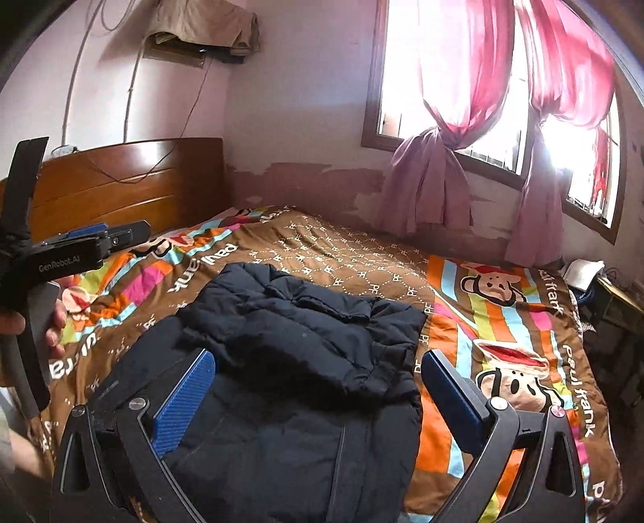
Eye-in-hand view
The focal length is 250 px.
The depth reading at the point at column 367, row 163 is 1158mm.
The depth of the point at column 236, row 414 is 329mm.
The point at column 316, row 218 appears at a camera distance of 1164mm.
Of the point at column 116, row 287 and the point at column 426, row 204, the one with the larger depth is the point at column 426, row 204.
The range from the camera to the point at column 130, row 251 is 774mm.
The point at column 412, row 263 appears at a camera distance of 982mm.
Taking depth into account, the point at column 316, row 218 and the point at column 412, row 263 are 500mm apart.
